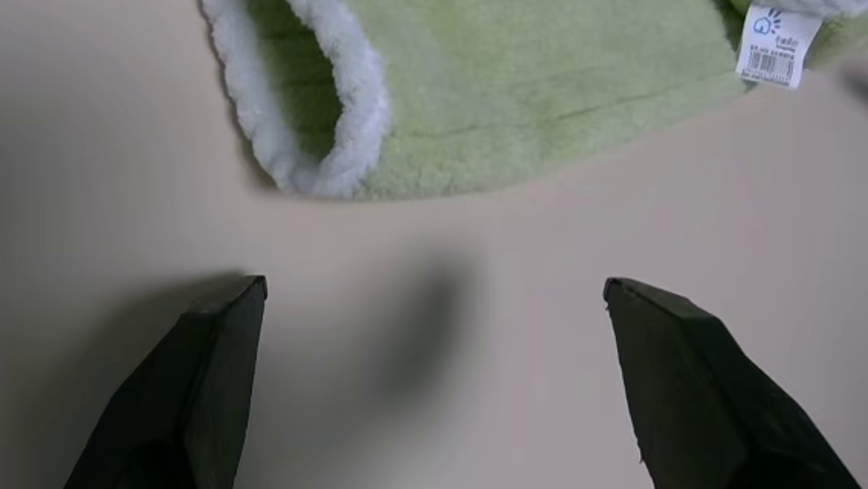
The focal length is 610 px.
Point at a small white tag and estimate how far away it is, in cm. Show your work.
Location: (777, 45)
Edge pixels: (768, 83), (785, 13)
Apparent span = √((785 - 768)² + (83 - 13)²) = 72 px
Real span ≈ 2.1 cm
Distance = focal length · real span / apparent span = 610 · 2.1 / 72 = 17.8 cm
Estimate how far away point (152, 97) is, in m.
0.126
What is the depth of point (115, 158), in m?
0.120
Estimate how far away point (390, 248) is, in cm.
15.6
